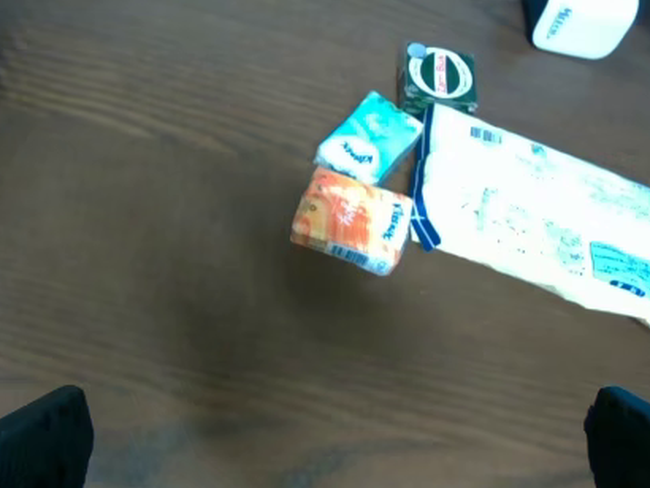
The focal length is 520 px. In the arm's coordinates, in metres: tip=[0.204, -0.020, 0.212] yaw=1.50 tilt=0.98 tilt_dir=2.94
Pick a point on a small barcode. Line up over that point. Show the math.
Small barcode: pixel (481, 133)
Where the gripper would land: (251, 484)
Error right in the picture ≈ 0.145 m
Error up in the picture ≈ 0.237 m
Picture right, in the arm's axes = (cos(yaw), sin(yaw)) = (cos(1.50), sin(1.50)) = (0.071, 0.997)
Picture up, in the arm's axes = (-sin(yaw), cos(yaw)) = (-0.997, 0.071)
Move = error right × picture right + error up × picture up = 0.145 × (0.071, 0.997) + 0.237 × (-0.997, 0.071) = (-0.226, 0.161) m
New position = tip + move = (0.204, -0.020) + (-0.226, 0.161) = (-0.022, 0.141) m
Distance to move = √((-0.226)² + 0.161²) = 0.277 m
Lined up before the move (within 0.02 m)? 0.277 ≥ 0.02, so no
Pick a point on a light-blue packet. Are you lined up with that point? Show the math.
Light-blue packet: pixel (365, 148)
Where the gripper would land: (251, 484)
Error right in the picture ≈ 0.059 m
Error up in the picture ≈ 0.218 m
Picture right, in the arm's axes = (cos(yaw), sin(yaw)) = (cos(1.50), sin(1.50)) = (0.071, 0.997)
Picture up, in the arm's axes = (-sin(yaw), cos(yaw)) = (-0.997, 0.071)
Move = error right × picture right + error up × picture up = 0.059 × (0.071, 0.997) + 0.218 × (-0.997, 0.071) = (-0.213, 0.074) m
New position = tip + move = (0.204, -0.020) + (-0.213, 0.074) = (-0.009, 0.054) m
Distance to move = √((-0.213)² + 0.074²) = 0.225 m
Lined up (within 0.02 m)? 0.225 ≥ 0.02, so no
